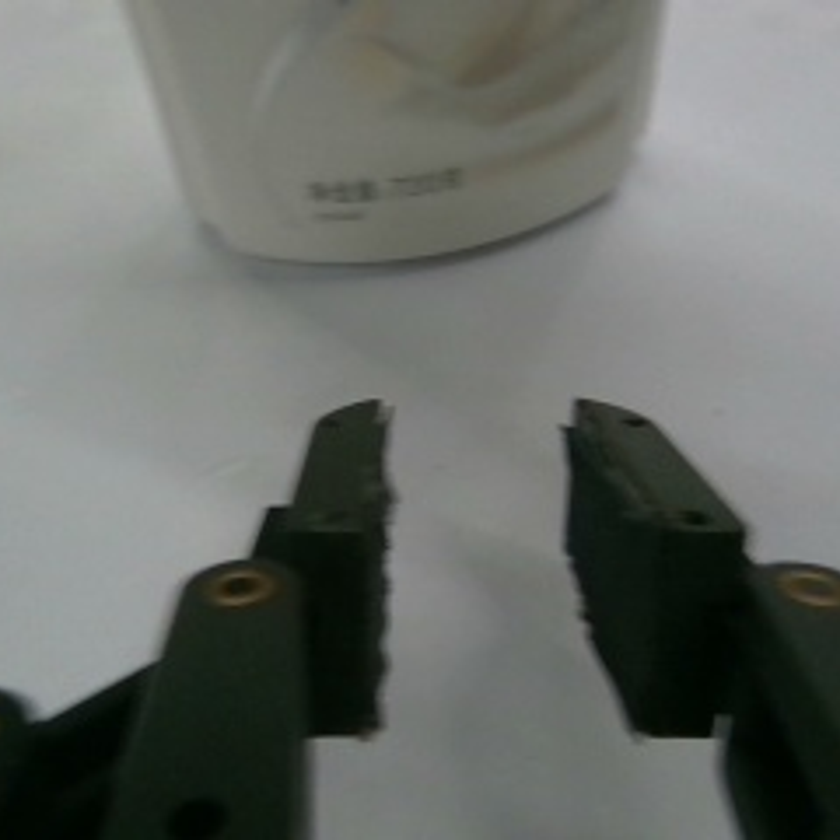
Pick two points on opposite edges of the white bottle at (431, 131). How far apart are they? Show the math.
True size ≈ 9.7 cm
Edge pixels: (169, 131), (638, 131)
Apparent size = 638 - 169 = 469 px
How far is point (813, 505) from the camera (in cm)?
13.3
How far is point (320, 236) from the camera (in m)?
0.154
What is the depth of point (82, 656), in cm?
12.8
